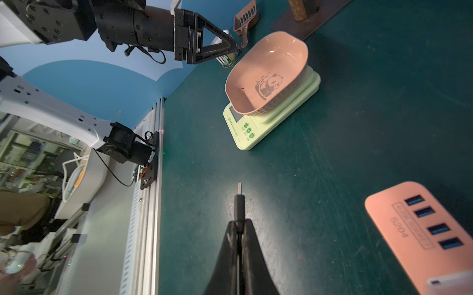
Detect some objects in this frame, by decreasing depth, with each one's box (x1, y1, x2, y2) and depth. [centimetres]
brown slotted scoop: [234, 0, 259, 48]; 57.5 cm
pink bowl: [225, 32, 308, 116]; 32.8 cm
green kitchen scale: [223, 66, 321, 150]; 32.7 cm

